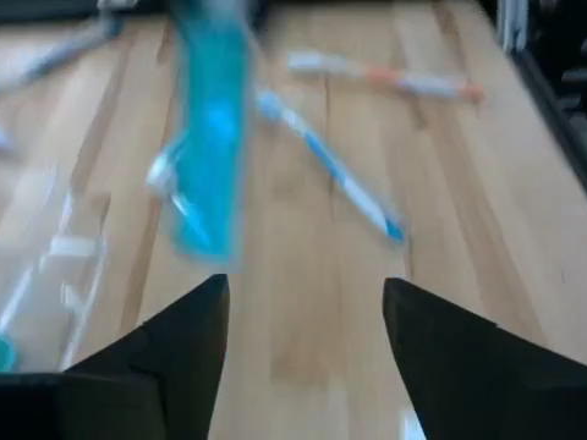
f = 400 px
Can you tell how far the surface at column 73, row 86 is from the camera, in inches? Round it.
About 16 inches from the camera.
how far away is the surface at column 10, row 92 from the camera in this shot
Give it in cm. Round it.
Around 40 centimeters.
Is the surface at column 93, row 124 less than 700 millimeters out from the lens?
Yes.
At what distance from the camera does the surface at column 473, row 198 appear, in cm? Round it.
30 centimeters.
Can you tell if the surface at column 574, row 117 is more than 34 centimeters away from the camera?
Yes.
